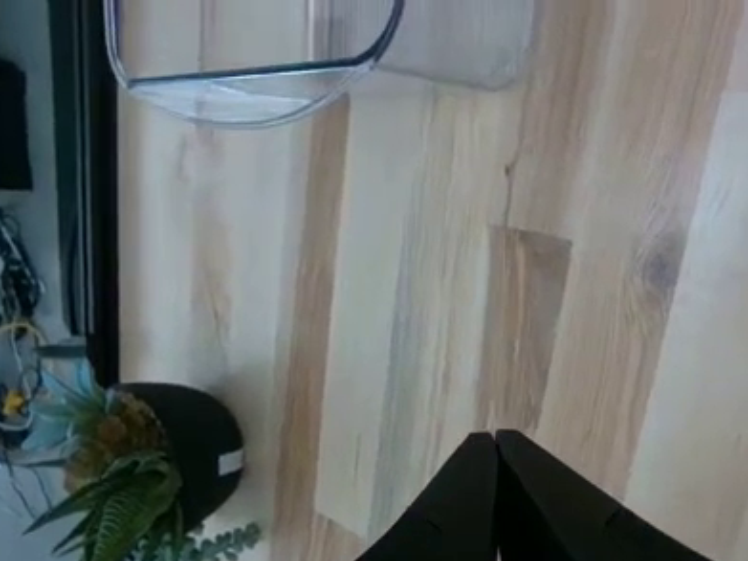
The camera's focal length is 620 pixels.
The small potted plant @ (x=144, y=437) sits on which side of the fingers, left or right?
From what I can see, left.
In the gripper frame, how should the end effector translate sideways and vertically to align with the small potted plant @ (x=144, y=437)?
Move the gripper 17 cm to the left and 11 cm down.
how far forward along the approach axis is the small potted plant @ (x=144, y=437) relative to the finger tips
About 21 cm.
